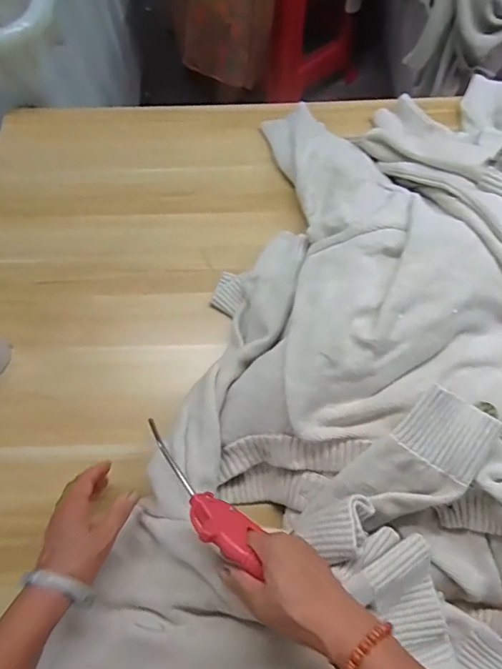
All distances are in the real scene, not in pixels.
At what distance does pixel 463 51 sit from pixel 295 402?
3.198ft

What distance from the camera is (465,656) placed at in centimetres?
47.3

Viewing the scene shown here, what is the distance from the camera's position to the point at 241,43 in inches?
52.16

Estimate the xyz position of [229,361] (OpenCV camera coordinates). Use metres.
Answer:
(-0.025, 0.032, 0.566)

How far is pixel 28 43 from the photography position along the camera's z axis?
0.792 m

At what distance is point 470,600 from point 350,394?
259mm

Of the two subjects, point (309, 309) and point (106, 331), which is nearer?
point (309, 309)

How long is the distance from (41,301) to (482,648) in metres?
0.656

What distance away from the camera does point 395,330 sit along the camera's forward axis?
48.6 cm

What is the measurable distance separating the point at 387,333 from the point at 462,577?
0.265 metres

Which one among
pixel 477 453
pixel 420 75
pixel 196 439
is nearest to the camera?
pixel 477 453

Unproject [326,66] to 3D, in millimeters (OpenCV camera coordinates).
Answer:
(265, -942, 1657)

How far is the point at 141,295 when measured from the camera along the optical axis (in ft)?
2.194

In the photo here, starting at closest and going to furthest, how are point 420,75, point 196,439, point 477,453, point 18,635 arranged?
point 18,635 < point 477,453 < point 196,439 < point 420,75

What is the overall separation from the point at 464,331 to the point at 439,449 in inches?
5.14

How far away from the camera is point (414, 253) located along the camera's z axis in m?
0.521

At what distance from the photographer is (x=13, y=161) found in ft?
2.333

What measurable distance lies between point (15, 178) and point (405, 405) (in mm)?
640

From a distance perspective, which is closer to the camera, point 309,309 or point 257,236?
point 309,309

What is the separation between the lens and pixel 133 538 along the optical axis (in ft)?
1.671

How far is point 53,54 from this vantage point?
0.854 metres

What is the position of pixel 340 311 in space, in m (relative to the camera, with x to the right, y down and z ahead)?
(0.097, -0.025, 0.511)
